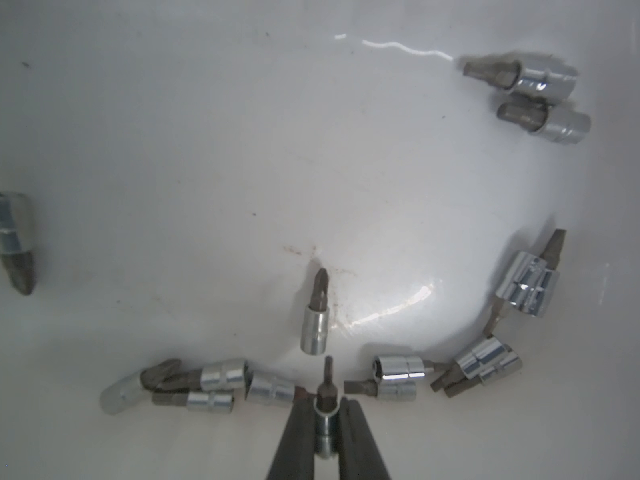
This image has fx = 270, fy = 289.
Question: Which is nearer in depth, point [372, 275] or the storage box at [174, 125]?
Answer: The storage box at [174, 125].

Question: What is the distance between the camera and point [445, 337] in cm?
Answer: 12.6 centimeters.

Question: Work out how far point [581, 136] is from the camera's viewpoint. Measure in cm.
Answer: 11.1 centimeters.

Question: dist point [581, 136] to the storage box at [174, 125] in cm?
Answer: 15.6 centimeters.

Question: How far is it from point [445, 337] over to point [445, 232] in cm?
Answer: 4.8 centimeters.

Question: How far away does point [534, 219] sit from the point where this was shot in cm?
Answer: 11.8 centimeters.

